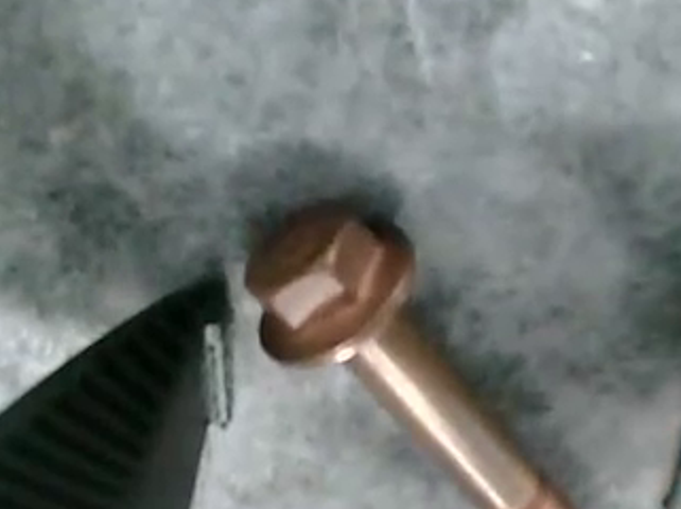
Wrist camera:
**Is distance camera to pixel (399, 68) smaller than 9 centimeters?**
No

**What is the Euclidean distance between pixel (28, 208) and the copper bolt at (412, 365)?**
Approximately 5.4 centimeters.

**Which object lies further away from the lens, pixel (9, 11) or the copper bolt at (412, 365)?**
Farther: the copper bolt at (412, 365)

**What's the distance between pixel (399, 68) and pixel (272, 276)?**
Around 3.0 centimeters.

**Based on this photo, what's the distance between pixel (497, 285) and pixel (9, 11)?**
approx 7.2 centimeters

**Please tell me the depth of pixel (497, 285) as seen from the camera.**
Estimated at 13.2 centimeters.

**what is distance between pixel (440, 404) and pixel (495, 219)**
It comes to 2.6 centimeters.

